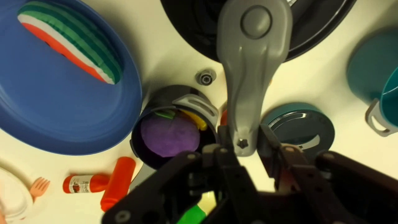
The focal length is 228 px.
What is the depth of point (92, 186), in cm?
42.0
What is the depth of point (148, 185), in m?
0.10
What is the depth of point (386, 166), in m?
0.43
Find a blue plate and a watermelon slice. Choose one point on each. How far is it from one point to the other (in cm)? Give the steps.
Blue plate: at (62, 106), depth ≈ 36.4 cm
Watermelon slice: at (71, 46), depth ≈ 26.6 cm
Offset in the image plane ≈ 9.7 cm
Depth offset = 36.4 − 26.6 = 9.8 cm
Straight-line distance = √(offset in the image plane² + depth offset²) = √(9.7² + 9.8²) = 13.8 cm
